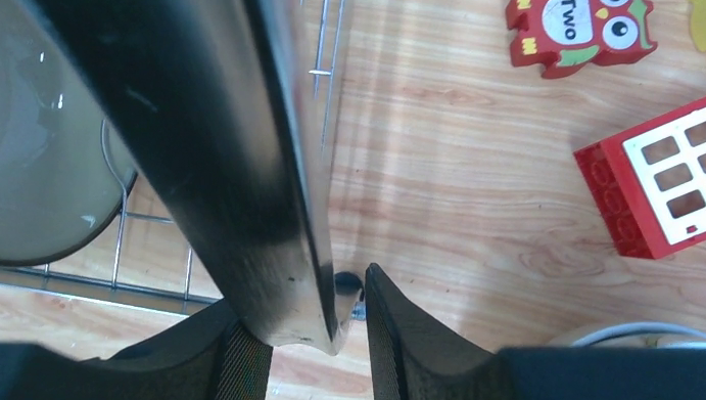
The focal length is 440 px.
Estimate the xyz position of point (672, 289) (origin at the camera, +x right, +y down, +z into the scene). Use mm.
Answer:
(175, 49, 243)

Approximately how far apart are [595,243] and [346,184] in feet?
0.470

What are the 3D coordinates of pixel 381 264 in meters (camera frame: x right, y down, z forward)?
(0.016, 0.037, 0.254)

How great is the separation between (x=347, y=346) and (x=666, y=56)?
243 millimetres

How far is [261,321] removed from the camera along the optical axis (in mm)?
93

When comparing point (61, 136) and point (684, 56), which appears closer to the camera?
point (61, 136)

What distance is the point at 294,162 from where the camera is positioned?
0.175 ft

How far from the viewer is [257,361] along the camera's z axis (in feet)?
0.346

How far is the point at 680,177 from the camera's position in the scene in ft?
0.709

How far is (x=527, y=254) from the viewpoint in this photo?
0.817 ft

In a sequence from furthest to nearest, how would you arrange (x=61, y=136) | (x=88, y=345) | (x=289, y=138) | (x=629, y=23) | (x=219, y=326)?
1. (x=88, y=345)
2. (x=629, y=23)
3. (x=61, y=136)
4. (x=219, y=326)
5. (x=289, y=138)

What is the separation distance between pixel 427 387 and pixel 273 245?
0.031 meters

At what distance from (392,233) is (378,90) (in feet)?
0.277

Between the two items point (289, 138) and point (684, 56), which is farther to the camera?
point (684, 56)

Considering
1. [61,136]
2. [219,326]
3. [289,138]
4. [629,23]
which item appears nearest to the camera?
[289,138]

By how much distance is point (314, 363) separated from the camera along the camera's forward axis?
252 mm

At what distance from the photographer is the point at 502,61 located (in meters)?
0.258

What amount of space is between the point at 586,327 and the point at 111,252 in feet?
0.919

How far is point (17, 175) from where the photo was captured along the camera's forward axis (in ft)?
0.586

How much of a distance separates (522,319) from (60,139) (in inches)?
9.91

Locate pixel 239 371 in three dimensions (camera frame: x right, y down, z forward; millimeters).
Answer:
(-23, 35, 87)

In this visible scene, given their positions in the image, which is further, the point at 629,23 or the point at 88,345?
the point at 88,345

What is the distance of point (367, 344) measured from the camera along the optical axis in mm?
251
